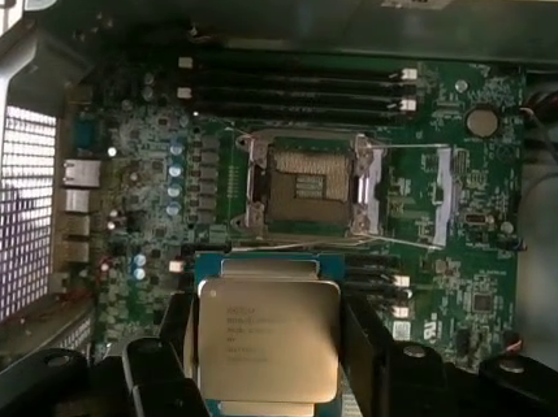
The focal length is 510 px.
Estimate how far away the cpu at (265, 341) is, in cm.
13.5
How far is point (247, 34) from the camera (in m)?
0.32
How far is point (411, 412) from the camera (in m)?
0.08
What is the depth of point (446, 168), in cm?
29.4
